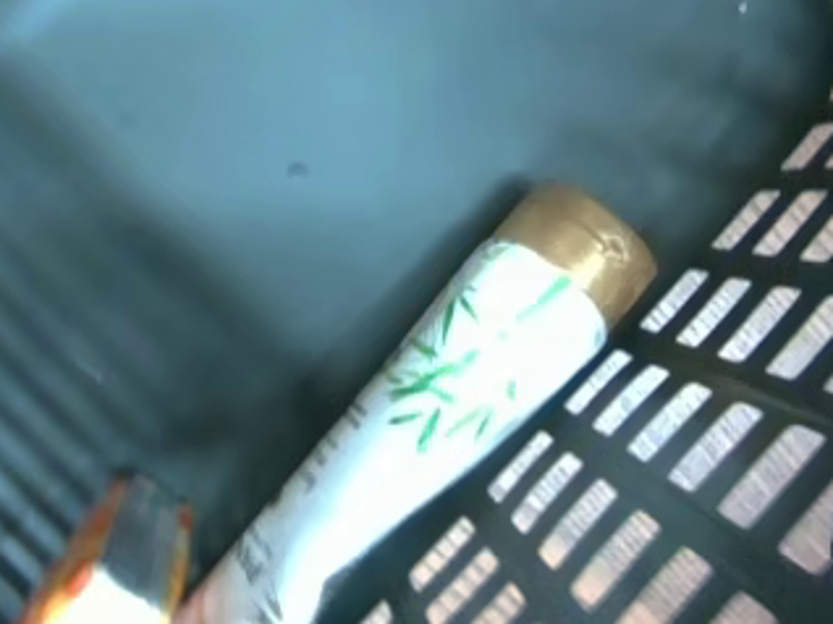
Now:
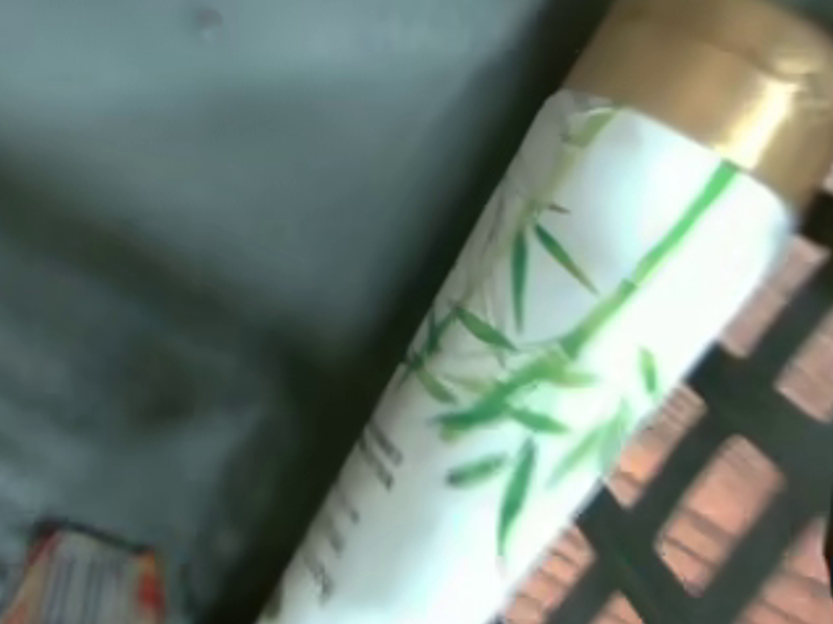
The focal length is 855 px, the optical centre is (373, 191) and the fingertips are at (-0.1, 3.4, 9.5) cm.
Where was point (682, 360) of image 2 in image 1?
[537, 391]
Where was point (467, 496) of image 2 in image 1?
[400, 429]
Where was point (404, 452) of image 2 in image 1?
[368, 410]
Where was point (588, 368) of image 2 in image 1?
[476, 372]
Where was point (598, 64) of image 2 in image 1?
[509, 224]
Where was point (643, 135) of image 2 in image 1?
[523, 257]
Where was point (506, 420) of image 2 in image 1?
[427, 393]
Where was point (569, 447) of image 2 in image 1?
[460, 416]
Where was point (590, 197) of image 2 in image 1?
[490, 284]
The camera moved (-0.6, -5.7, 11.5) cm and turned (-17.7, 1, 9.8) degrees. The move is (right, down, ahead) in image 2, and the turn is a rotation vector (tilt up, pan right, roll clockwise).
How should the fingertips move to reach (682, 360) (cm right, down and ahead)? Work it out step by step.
Match in image 1: (537, 391)
Lens distortion: small
Without the rotation = (537, 391) rotated by (17.7, -1, -9.8) degrees = (527, 95)
Disparity in y = 95 - 360 = -265 px
Pixels from centre = 95 - 191 = -96 px
Depth = (focal length * move down - pixels from centre * move ahead) / disparity = (855 * (-5.7) - (-96) * 11.5) / (-265) = (-4873.5 - (-1104)) / (-265) = -3769.5 / (-265) = 14.2 cm
Right of the camera = (x - centre x) * depth / focal length = (682 - 373) * 14.2 / 855 = 5.1 cm
Down from the camera = (y - centre y) * depth / focal length = (360 - 191) * 14.2 / 855 = 2.8 cm
Offset = (right, down, depth) - fingertips = (5.1, 2.8, 14.2) - (-0.1, 3.4, 9.5) = (5.2, -0.6, 4.7) cm
Would closing now pinch that exact spot? no
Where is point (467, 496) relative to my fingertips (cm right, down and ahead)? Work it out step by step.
Match in image 1: (400, 429)
Lens distortion: small
Without the rotation = (400, 429) rotated by (17.7, -1, -9.8) degrees = (401, 154)
Disparity in y = 154 - 496 = -342 px
Pixels from centre = 154 - 191 = -37 px
Depth = (focal length * move down - pixels from centre * move ahead) / disparity = (855 * (-5.7) - (-37) * 11.5) / (-342) = (-4873.5 - (-425.5)) / (-342) = -4448 / (-342) = 13.0 cm
Right of the camera = (x - centre x) * depth / focal length = (467 - 373) * 13.0 / 855 = 1.4 cm
Down from the camera = (y - centre y) * depth / focal length = (496 - 191) * 13.0 / 855 = 4.6 cm
Offset = (right, down, depth) - fingertips = (1.4, 4.6, 13.0) - (-0.1, 3.4, 9.5) = (1.5, 1.2, 3.5) cm
Would closing now pinch that exact spot? no
